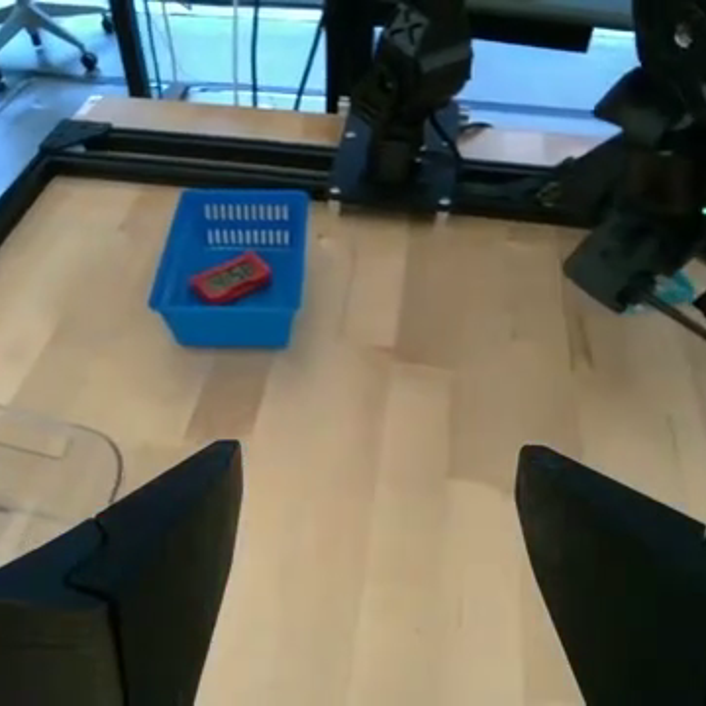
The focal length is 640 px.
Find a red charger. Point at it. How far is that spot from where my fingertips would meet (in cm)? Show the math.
Where the fingertips would meet: pixel (376, 470), depth ≈ 11.0 cm
Red charger: pixel (240, 275), depth ≈ 55.2 cm
Ahead = object depth - fingertip depth = 55.2 - 11.0 = 44.2 cm
Right of the fingertips ≈ -7.7 cm
Down from the fingertips ≈ -9.2 cm
Distance = √(ahead² + right² + down²) = √(44.2² + (-7.7)² + (-9.2)²) = 45.8 cm
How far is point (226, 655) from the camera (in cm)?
36.1
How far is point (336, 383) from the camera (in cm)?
49.3
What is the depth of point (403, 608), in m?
0.379
